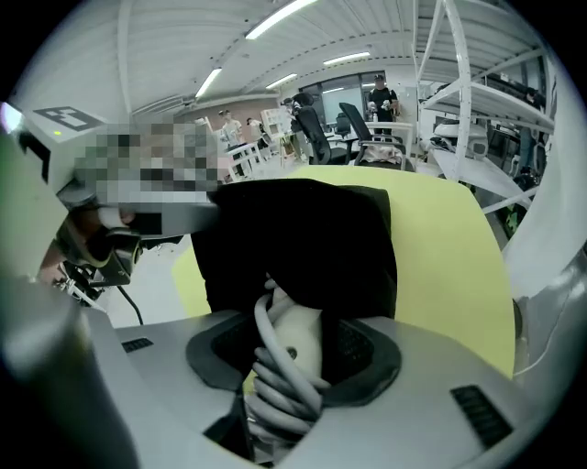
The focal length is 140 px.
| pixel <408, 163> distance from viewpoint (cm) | 94.8 |
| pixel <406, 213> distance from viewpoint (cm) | 23.3 |
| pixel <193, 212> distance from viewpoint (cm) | 8.4 |
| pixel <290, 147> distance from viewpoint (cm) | 327.9 |
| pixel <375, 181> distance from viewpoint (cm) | 34.7 |
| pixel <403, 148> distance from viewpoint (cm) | 73.3 |
